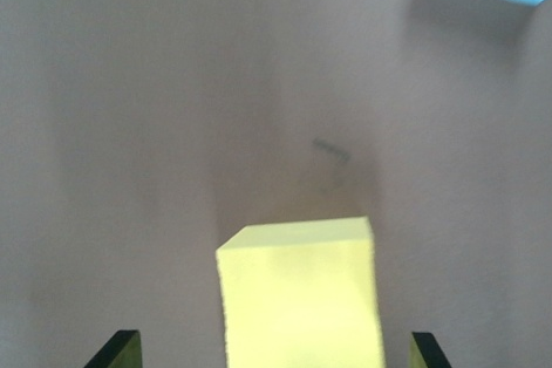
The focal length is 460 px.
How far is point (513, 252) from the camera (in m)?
0.226
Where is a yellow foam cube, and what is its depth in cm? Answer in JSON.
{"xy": [298, 280], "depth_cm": 17.5}
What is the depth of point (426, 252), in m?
0.231
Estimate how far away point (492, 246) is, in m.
0.227
